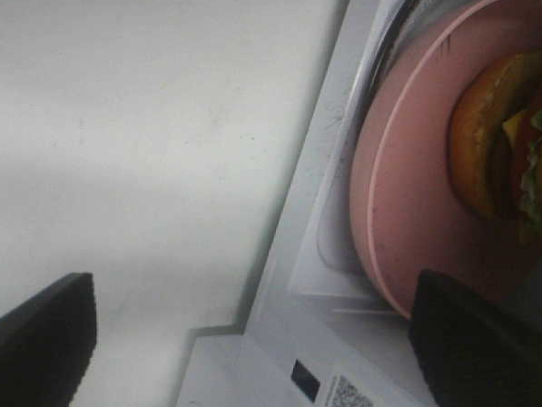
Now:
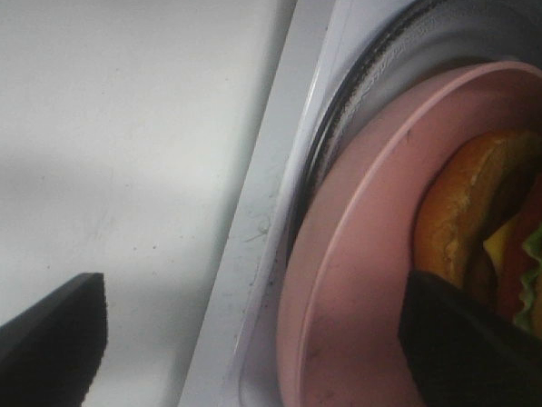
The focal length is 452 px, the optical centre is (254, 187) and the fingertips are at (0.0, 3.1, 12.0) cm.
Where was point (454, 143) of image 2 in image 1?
[482, 62]
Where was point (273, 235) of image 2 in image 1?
[346, 120]
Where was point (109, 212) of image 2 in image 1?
[225, 106]
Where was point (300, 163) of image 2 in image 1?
[369, 66]
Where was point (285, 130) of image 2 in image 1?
[357, 43]
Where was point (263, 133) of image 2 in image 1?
[338, 48]
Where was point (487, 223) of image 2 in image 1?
[506, 116]
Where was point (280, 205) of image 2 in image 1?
[353, 98]
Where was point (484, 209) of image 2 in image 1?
[504, 108]
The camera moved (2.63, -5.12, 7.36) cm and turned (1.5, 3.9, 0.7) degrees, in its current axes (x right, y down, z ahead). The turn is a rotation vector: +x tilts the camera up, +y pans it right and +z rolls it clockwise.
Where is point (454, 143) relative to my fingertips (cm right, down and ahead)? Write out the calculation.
Same point in image 1: (482, 62)
Lens distortion: small
Without the rotation = (482, 62) rotated by (-1.5, -3.9, -0.7) degrees = (442, 76)
Parallax in y = 76 - 143 = -67 px
Pixels from centre = 76 - 187 = -111 px
Depth = (focal length * move down - pixels from centre * move ahead) / parallax = (452 * (-5.12) - (-111) * 7.36) / (-67) = (-2314.24 - (-816.96)) / (-67) = -1497.28 / (-67) = 22.3 cm
Right of the camera = (x - centre x) * depth / focal length = (454 - 254) * 22.3 / 452 = 9.9 cm
Down from the camera = (y - centre y) * depth / focal length = (143 - 187) * 22.3 / 452 = -2.2 cm
From the fingertips = (right, down, depth) - fingertips = (9.9, -2.2, 22.3) - (0.0, 3.1, 12.0) = (9.9, -5.3, 10.3) cm
Between the fingers? no
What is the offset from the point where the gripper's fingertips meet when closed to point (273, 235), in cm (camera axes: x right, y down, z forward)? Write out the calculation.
Same point in image 1: (346, 120)
Lens distortion: small
Without the rotation = (346, 120) rotated by (-1.5, -3.9, -0.7) degrees = (313, 132)
Parallax in y = 132 - 235 = -103 px
Pixels from centre = 132 - 187 = -55 px
Depth = (focal length * move down - pixels from centre * move ahead) / parallax = (452 * (-5.12) - (-55) * 7.36) / (-103) = (-2314.24 - (-404.8)) / (-103) = -1909.44 / (-103) = 18.5 cm
Right of the camera = (x - centre x) * depth / focal length = (273 - 254) * 18.5 / 452 = 0.8 cm
Down from the camera = (y - centre y) * depth / focal length = (235 - 187) * 18.5 / 452 = 2.0 cm
From the fingertips = (right, down, depth) - fingertips = (0.8, 2.0, 18.5) - (0.0, 3.1, 12.0) = (0.8, -1.1, 6.5) cm
Between the fingers? no
